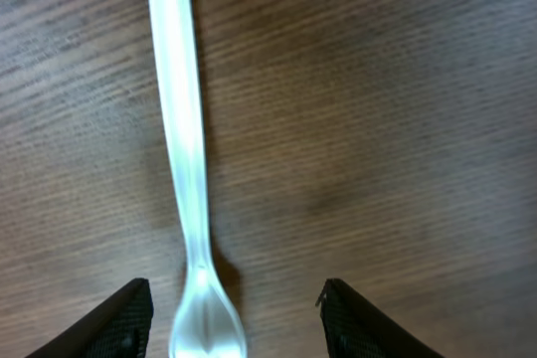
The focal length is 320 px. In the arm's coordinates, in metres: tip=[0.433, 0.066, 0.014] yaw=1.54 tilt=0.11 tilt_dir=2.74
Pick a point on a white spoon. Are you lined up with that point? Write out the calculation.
White spoon: pixel (207, 332)
Spot straight below the gripper: (234, 244)
Gap right in the picture ≈ -0.010 m
Gap up in the picture ≈ -0.024 m
Picture right, in the arm's axes = (cos(yaw), sin(yaw)) = (cos(1.54), sin(1.54)) = (0.031, 1.000)
Picture up, in the arm's axes = (-sin(yaw), cos(yaw)) = (-1.000, 0.031)
Move = gap right * picture right + gap up * picture up = -0.010 * (0.031, 1.000) + (-0.024) * (-1.000, 0.031) = (0.024, -0.011) m
Goal = tip + move = (0.433, 0.066) + (0.024, -0.011) = (0.457, 0.055) m
Length of the move = sqrt(0.024^2 + (-0.011)^2) = 0.026 m
Lined up (within 0.02 m)? 0.026 >= 0.02, so no
